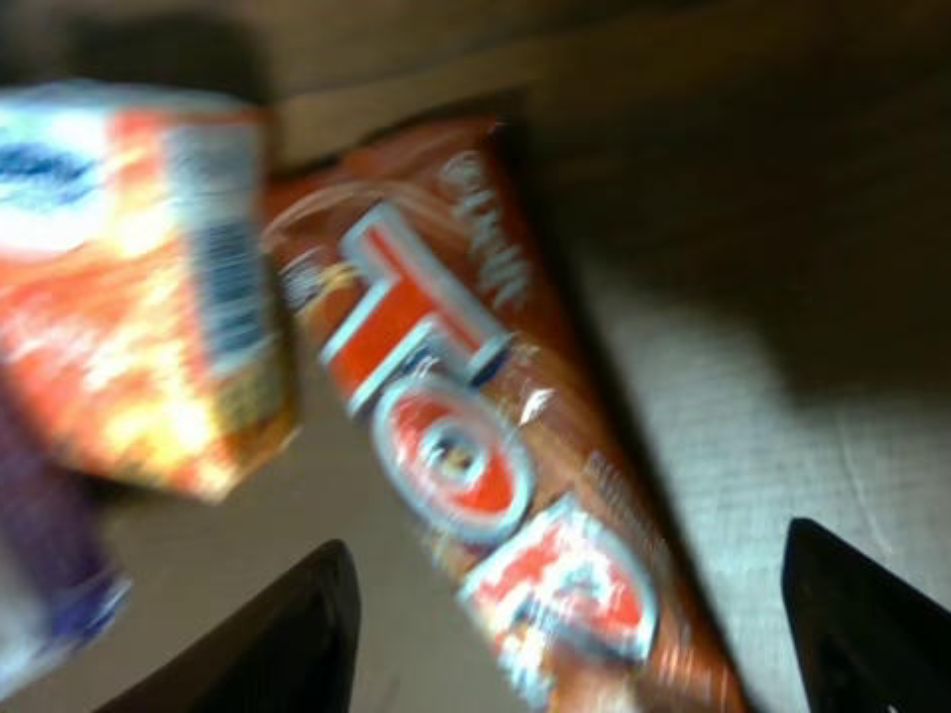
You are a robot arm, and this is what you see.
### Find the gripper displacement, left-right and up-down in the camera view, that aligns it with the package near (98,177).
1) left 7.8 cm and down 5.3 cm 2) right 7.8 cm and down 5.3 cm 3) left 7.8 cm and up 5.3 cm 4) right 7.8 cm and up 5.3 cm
3

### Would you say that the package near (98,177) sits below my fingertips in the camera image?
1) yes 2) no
2

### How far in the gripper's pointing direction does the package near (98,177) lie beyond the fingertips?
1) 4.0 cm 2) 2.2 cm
1

